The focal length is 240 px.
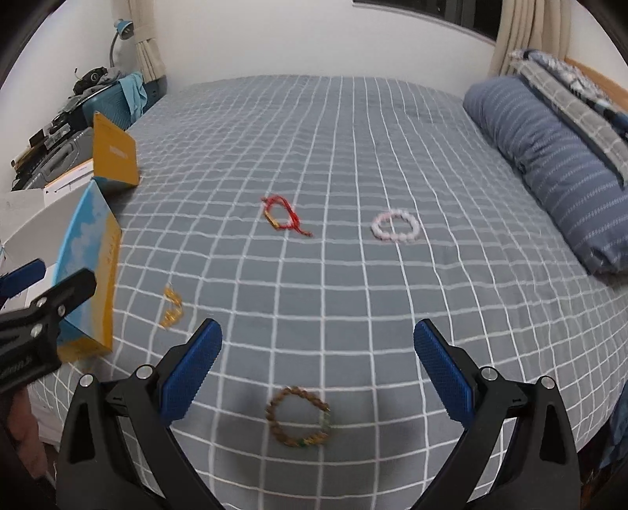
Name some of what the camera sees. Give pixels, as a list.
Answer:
- brown bead bracelet (298, 418)

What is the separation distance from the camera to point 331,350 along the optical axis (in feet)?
0.73

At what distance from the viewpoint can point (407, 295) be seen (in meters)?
0.26

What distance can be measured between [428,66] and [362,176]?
0.89 m

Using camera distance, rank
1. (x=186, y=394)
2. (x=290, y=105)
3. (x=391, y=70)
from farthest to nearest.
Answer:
(x=391, y=70) > (x=290, y=105) > (x=186, y=394)

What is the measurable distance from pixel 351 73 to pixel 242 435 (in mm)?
1219

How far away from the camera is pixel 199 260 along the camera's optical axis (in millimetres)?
288

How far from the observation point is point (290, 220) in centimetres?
33.9

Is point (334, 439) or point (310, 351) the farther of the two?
point (310, 351)

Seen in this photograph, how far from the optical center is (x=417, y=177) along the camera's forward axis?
44.7 centimetres

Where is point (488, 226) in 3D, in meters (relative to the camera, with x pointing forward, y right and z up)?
(0.348, 0.294, 0.050)

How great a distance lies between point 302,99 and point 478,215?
0.70 meters

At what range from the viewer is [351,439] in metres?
0.17

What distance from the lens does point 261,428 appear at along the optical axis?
17.0 cm

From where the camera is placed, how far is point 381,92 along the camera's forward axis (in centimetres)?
75.8

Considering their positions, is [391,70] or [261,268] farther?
[391,70]

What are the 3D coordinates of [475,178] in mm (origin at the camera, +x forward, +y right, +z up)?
(470, 370, 183)

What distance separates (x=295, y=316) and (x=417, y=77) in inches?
45.39
